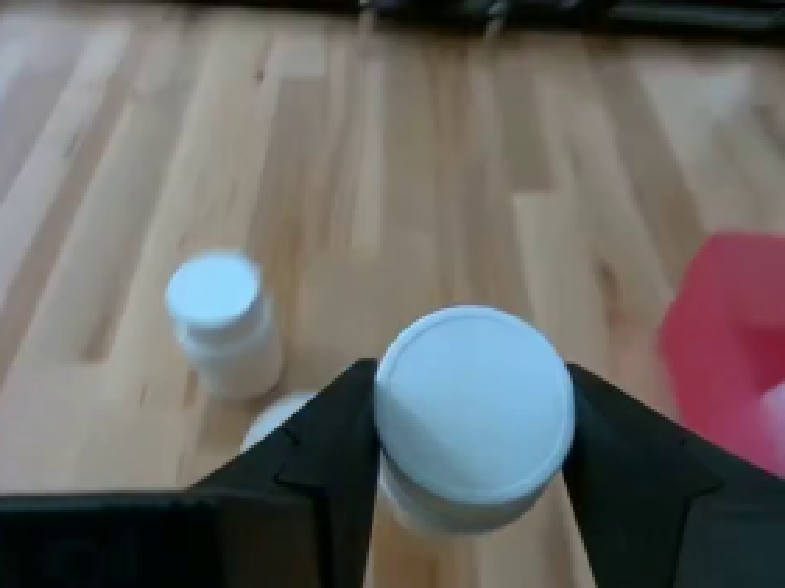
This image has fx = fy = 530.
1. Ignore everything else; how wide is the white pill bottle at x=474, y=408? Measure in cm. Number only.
3.4
